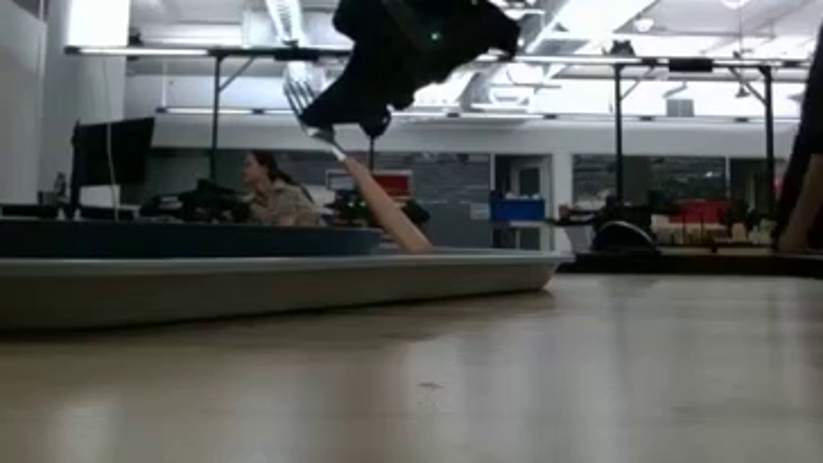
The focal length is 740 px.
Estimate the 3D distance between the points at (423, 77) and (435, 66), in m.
0.014
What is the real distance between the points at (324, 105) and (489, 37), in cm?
17.2
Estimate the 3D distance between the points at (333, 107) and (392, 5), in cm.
10.3
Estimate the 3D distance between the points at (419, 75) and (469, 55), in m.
0.065
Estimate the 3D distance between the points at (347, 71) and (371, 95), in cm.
3.1
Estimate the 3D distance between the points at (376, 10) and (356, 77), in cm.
7.1
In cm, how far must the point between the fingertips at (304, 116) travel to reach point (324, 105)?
2.0
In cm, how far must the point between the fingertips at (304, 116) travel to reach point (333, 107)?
2.7
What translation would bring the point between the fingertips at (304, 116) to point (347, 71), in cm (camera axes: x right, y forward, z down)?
3.7, 0.1, -3.9
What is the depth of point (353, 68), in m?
0.637
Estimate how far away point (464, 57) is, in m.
0.676
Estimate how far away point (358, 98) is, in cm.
63.1
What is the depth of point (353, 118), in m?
0.655
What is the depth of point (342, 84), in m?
0.637
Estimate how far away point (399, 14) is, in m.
0.578
